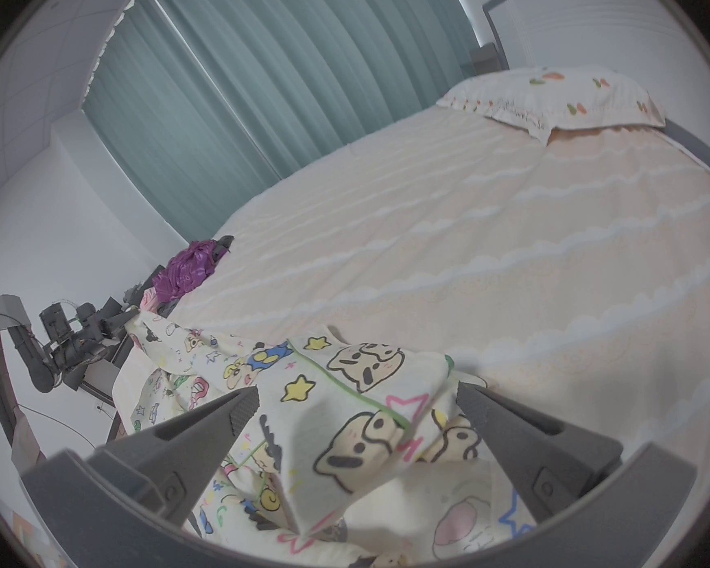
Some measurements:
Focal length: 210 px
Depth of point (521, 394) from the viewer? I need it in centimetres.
It's about 9.3cm away.
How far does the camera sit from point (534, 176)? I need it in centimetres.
Somewhere near 19.2cm.
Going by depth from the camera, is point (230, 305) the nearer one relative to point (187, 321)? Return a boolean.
true
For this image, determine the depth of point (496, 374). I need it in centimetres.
The camera is 10.8cm from point (496, 374).
